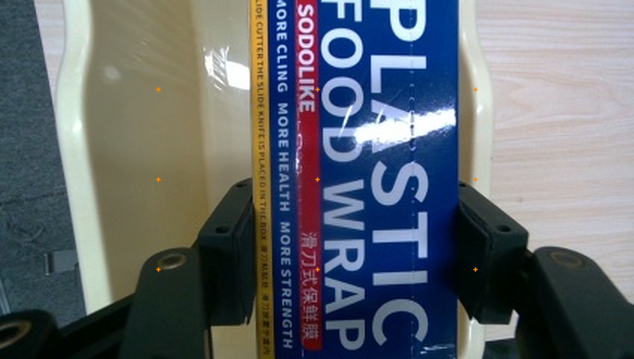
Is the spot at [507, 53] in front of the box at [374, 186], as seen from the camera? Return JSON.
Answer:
{"answer": false}
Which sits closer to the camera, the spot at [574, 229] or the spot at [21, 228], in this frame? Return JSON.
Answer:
{"answer": "spot at [574, 229]"}
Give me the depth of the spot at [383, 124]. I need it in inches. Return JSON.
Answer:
{"answer_in": 3.2}
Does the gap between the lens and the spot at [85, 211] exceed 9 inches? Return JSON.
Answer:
{"answer": false}
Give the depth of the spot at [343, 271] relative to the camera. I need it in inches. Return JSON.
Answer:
{"answer_in": 3.2}
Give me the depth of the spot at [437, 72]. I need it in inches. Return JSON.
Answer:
{"answer_in": 3.2}
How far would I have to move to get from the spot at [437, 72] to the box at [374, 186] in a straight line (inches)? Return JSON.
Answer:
{"answer_in": 1.3}
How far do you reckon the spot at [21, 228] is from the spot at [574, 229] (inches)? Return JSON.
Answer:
{"answer_in": 48.0}
